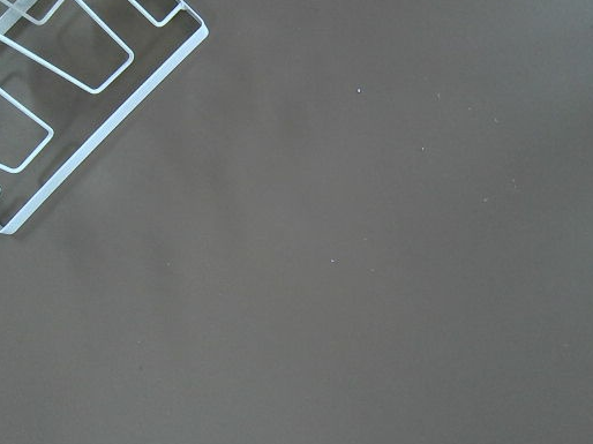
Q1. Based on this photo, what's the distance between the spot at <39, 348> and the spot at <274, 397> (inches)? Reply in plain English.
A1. It's about 7.2 inches.

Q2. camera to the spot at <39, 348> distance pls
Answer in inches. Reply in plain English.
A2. Roughly 16.2 inches from the viewpoint.

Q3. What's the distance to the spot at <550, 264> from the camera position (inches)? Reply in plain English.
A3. Roughly 15.1 inches from the viewpoint.

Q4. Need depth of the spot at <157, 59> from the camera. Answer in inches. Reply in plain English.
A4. I'd estimate 17.0 inches.

